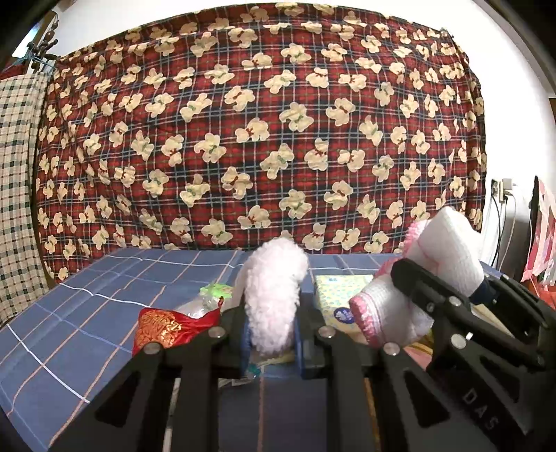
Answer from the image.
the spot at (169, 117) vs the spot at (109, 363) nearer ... the spot at (109, 363)
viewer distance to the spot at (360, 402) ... 4.3 cm
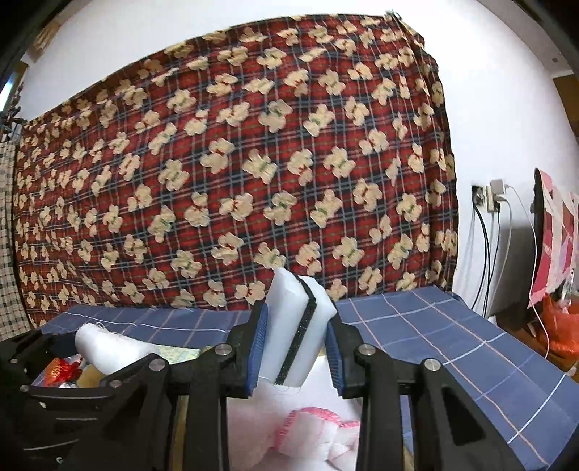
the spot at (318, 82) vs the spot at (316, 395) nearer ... the spot at (316, 395)
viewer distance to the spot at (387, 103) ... 44.1 cm
